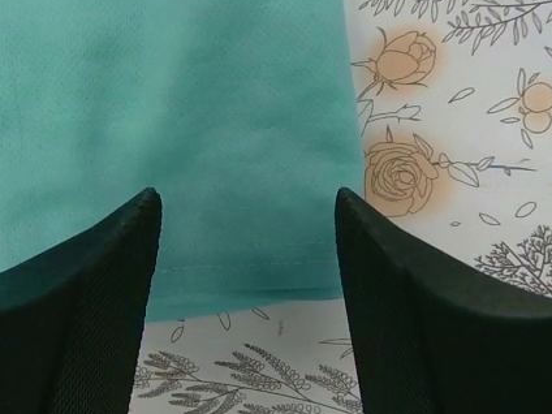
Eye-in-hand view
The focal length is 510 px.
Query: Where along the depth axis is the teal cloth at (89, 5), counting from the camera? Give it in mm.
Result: roughly 158 mm
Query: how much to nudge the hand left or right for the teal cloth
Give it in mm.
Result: left by 49 mm
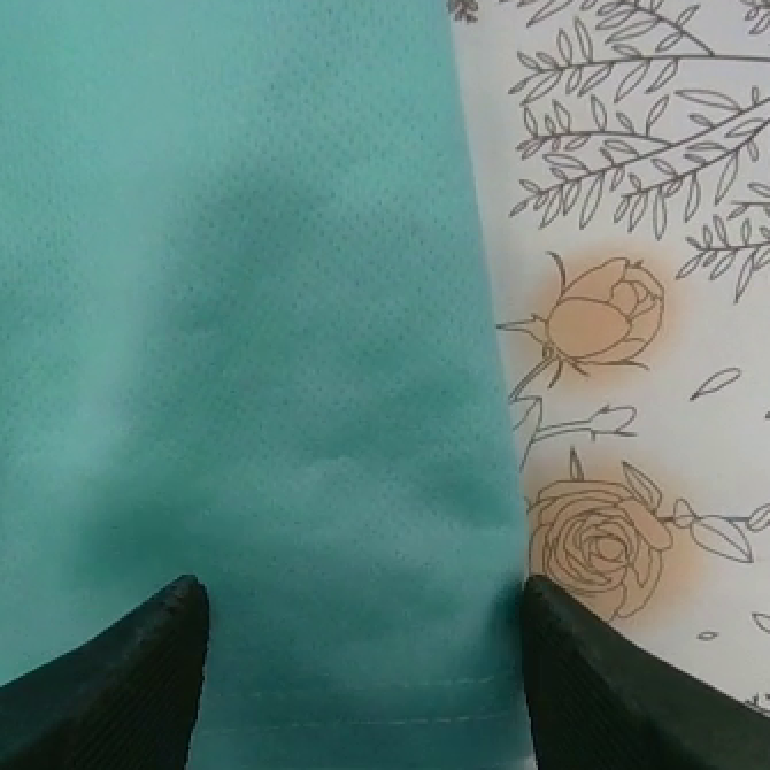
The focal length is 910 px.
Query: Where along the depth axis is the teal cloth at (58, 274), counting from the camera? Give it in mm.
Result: roughly 144 mm
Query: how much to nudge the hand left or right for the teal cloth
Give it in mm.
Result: left by 48 mm
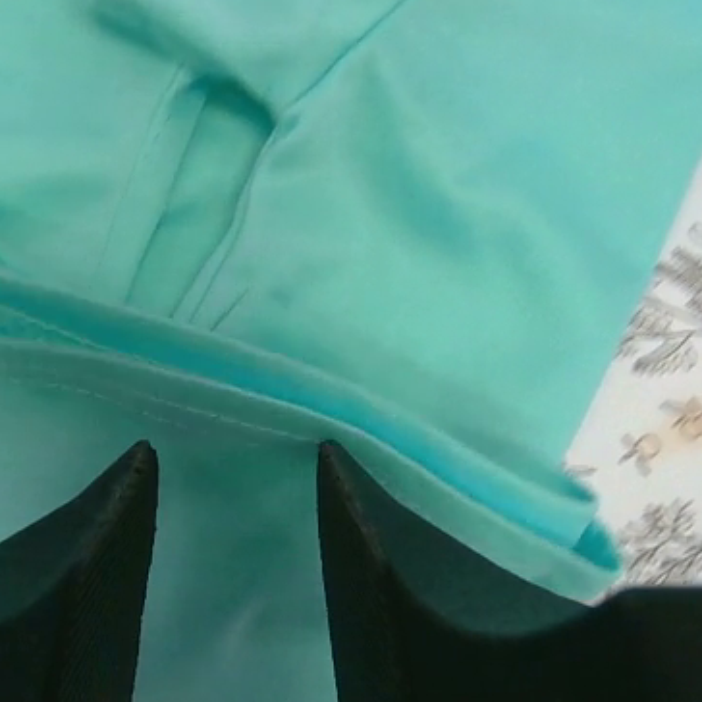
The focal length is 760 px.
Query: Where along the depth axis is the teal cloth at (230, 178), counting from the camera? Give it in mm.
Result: roughly 188 mm
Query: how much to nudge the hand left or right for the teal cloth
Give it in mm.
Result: left by 2 mm
